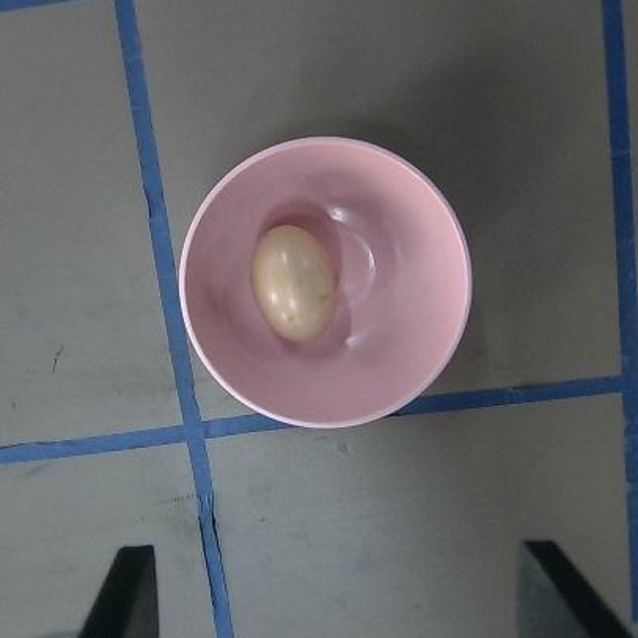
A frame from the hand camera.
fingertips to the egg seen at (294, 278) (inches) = 0 to the left / 2 up / 8 forward
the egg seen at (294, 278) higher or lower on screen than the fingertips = higher
